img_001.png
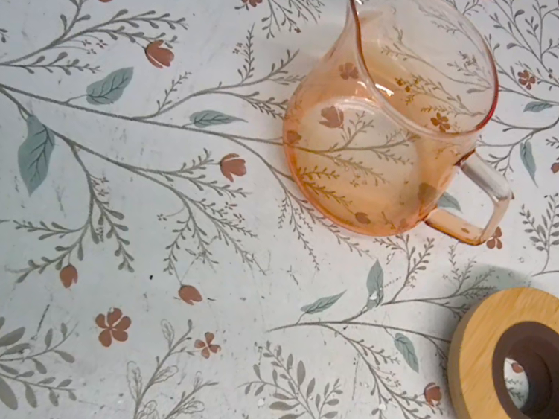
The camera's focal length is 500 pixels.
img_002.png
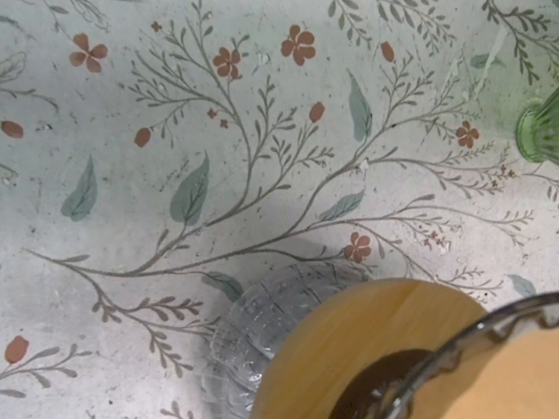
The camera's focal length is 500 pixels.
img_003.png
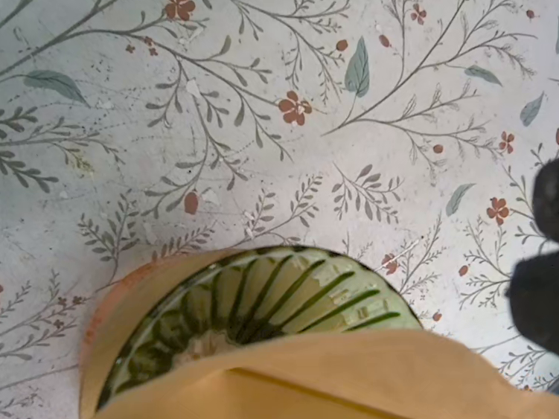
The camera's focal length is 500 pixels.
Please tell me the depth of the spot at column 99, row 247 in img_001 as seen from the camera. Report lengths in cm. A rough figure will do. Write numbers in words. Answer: twenty-six centimetres
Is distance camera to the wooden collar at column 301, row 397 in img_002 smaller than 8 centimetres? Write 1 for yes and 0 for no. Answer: 0
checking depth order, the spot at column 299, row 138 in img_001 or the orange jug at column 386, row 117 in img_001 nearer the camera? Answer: the orange jug at column 386, row 117 in img_001
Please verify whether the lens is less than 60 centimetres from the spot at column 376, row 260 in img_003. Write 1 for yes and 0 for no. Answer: 1
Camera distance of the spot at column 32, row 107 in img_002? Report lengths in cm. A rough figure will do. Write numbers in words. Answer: twenty-two centimetres
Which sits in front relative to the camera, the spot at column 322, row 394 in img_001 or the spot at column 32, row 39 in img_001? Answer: the spot at column 322, row 394 in img_001
